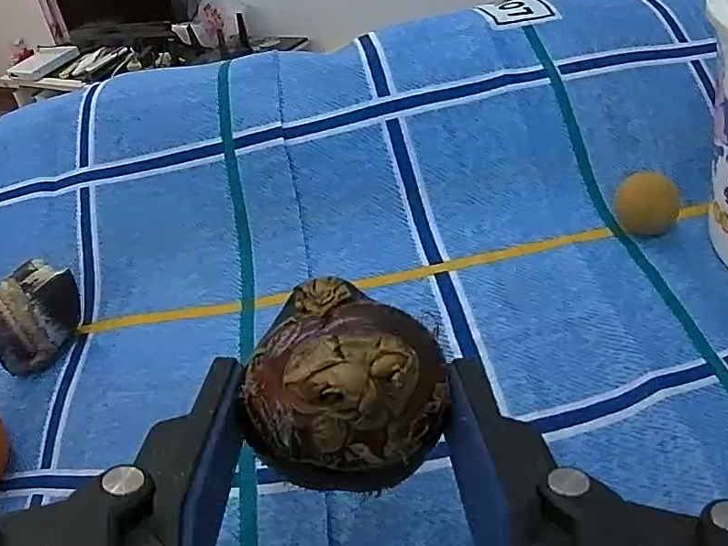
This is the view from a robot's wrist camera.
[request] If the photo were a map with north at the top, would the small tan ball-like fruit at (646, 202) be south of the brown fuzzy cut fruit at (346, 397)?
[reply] no
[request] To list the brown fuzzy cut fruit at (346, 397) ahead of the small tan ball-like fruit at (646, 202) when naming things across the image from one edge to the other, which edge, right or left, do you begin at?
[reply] left
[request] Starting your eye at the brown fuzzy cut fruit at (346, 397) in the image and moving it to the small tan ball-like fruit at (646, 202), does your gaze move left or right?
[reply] right
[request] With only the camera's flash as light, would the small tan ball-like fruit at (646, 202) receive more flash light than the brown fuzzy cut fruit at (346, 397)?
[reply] no
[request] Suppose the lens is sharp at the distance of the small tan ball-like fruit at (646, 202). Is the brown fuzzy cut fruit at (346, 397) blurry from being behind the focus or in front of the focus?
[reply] in front of the focus
